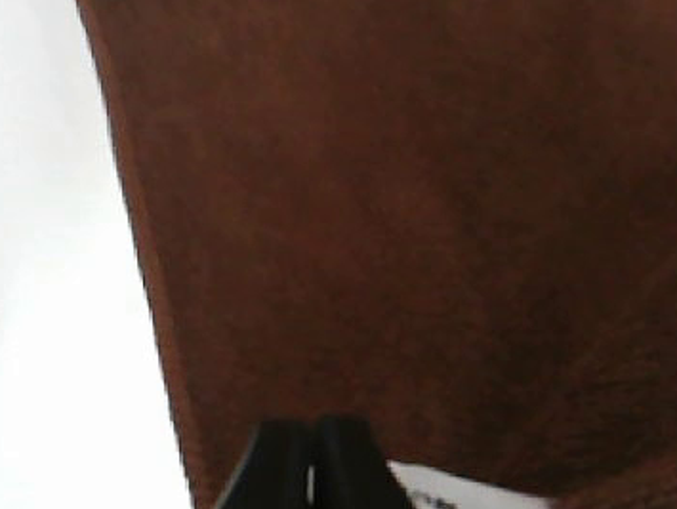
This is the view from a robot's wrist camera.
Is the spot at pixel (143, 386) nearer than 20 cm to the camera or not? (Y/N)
N
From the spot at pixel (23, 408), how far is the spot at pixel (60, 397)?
1.5 cm
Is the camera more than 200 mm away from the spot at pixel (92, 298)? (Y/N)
Y
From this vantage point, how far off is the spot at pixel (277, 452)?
10.5 cm
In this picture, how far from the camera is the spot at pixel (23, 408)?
34.9 cm
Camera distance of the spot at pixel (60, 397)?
34.8 cm
